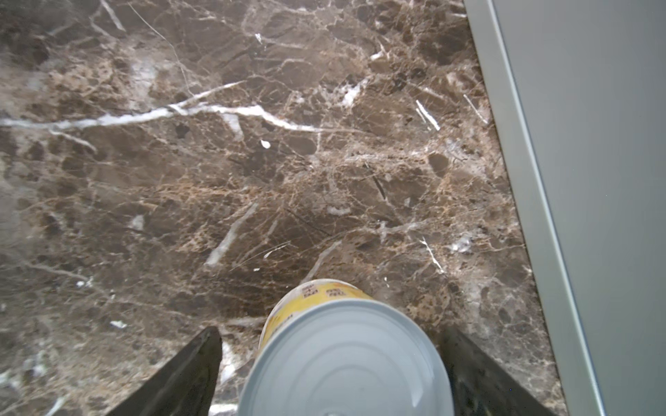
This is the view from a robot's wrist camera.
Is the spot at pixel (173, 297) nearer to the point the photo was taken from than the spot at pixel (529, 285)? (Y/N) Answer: Y
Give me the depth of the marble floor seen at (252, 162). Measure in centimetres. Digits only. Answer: 14.6
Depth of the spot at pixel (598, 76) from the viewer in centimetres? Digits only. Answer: 12.1
